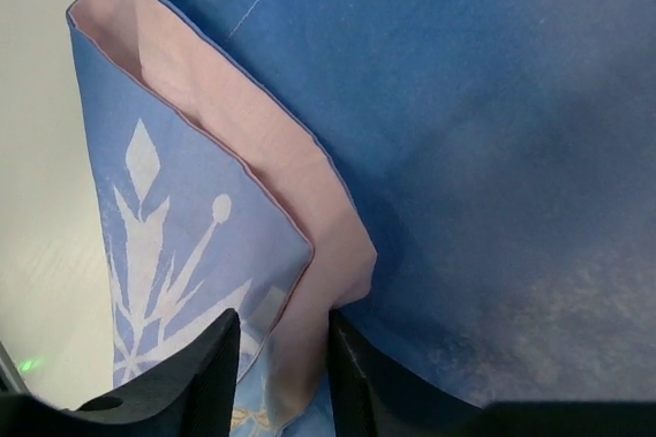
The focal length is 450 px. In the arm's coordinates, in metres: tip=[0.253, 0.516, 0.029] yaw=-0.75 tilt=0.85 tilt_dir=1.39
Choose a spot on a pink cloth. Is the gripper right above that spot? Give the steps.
Pink cloth: at (144, 38)
Going straight down, the gripper lands at: (280, 316)
Error right in the picture ~ -0.051 m
Error up in the picture ~ 0.091 m
Picture right, in the arm's axes = (cos(yaw), sin(yaw)) = (cos(-0.75), sin(-0.75)) = (0.732, -0.682)
Picture up, in the arm's axes = (-sin(yaw), cos(yaw)) = (0.682, 0.732)
Move = error right * picture right + error up * picture up = -0.051 * (0.732, -0.682) + 0.091 * (0.682, 0.732) = (0.025, 0.101) m
Goal = tip + move = (0.253, 0.516) + (0.025, 0.101) = (0.278, 0.617) m
Length of the move = sqrt(0.025**2 + 0.101**2) = 0.104 m
Lined up (within 0.02 m)? 0.104 >= 0.02, so no
